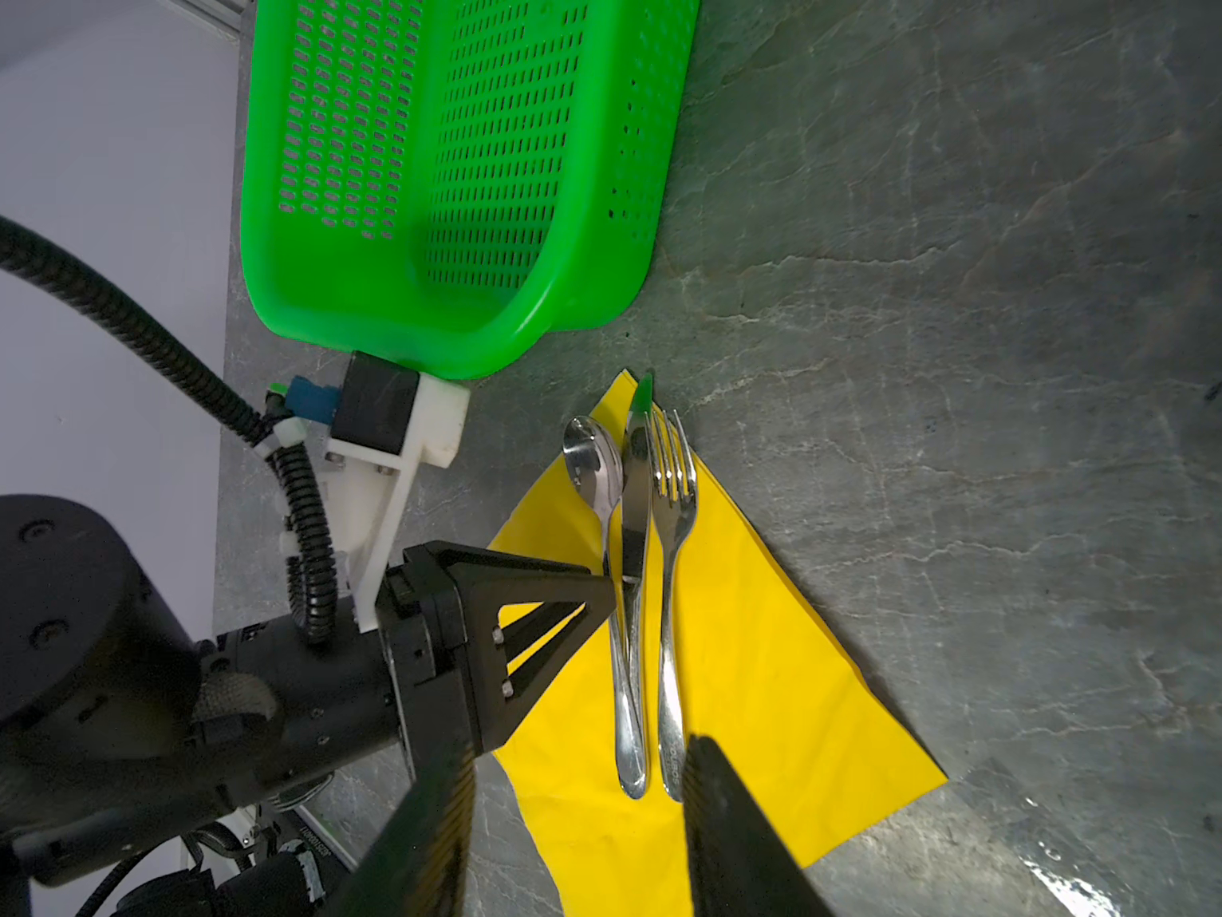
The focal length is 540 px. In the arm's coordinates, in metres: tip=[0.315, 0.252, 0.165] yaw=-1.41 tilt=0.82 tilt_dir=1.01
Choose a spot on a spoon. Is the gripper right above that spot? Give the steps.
Spoon: pixel (592, 456)
Where the gripper would land: (809, 610)
Error right in the image: about -0.098 m
Error up in the image: about 0.059 m
Image right, in the arm's axes = (cos(yaw), sin(yaw)) = (cos(-1.41), sin(-1.41)) = (0.160, -0.987)
Image up, in the arm's axes = (-sin(yaw), cos(yaw)) = (0.987, 0.160)
Move = error right * image right + error up * image up = -0.098 * (0.160, -0.987) + 0.059 * (0.987, 0.160) = (0.043, 0.106) m
Goal = tip + move = (0.315, 0.252) + (0.043, 0.106) = (0.358, 0.358) m
Distance to move = sqrt(0.043^2 + 0.106^2) = 0.114 m
Lined up (within 0.02 m)? 0.114 >= 0.02, so no
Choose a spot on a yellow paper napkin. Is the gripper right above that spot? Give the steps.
Yellow paper napkin: pixel (831, 766)
Where the gripper would land: (809, 610)
Error right in the image: about 0.006 m
Error up in the image: about -0.055 m
Image right, in the arm's axes = (cos(yaw), sin(yaw)) = (cos(-1.41), sin(-1.41)) = (0.160, -0.987)
Image up, in the arm's axes = (-sin(yaw), cos(yaw)) = (0.987, 0.160)
Move = error right * image right + error up * image up = 0.006 * (0.160, -0.987) + (-0.055) * (0.987, 0.160) = (-0.053, -0.015) m
Goal = tip + move = (0.315, 0.252) + (-0.053, -0.015) = (0.262, 0.237) m
Distance to move = sqrt((-0.053)^2 + (-0.015)^2) = 0.055 m
Lined up (within 0.02 m)? 0.055 >= 0.02, so no
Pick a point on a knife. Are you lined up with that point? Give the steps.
Knife: pixel (640, 444)
Where the gripper would land: (809, 610)
Error right in the image: about -0.075 m
Error up in the image: about 0.065 m
Image right, in the arm's axes = (cos(yaw), sin(yaw)) = (cos(-1.41), sin(-1.41)) = (0.160, -0.987)
Image up, in the arm's axes = (-sin(yaw), cos(yaw)) = (0.987, 0.160)
Move = error right * image right + error up * image up = -0.075 * (0.160, -0.987) + 0.065 * (0.987, 0.160) = (0.052, 0.084) m
Goal = tip + move = (0.315, 0.252) + (0.052, 0.084) = (0.367, 0.336) m
Distance to move = sqrt(0.052^2 + 0.084^2) = 0.099 m
Lined up (within 0.02 m)? 0.099 >= 0.02, so no
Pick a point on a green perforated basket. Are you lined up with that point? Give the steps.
Green perforated basket: pixel (464, 134)
Where the gripper would land: (809, 610)
Error right in the image: about -0.195 m
Error up in the image: about 0.249 m
Image right, in the arm's axes = (cos(yaw), sin(yaw)) = (cos(-1.41), sin(-1.41)) = (0.160, -0.987)
Image up, in the arm's axes = (-sin(yaw), cos(yaw)) = (0.987, 0.160)
Move = error right * image right + error up * image up = -0.195 * (0.160, -0.987) + 0.249 * (0.987, 0.160) = (0.215, 0.232) m
Goal = tip + move = (0.315, 0.252) + (0.215, 0.232) = (0.530, 0.484) m
Distance to move = sqrt(0.215^2 + 0.232^2) = 0.316 m
Lined up (within 0.02 m)? 0.316 >= 0.02, so no
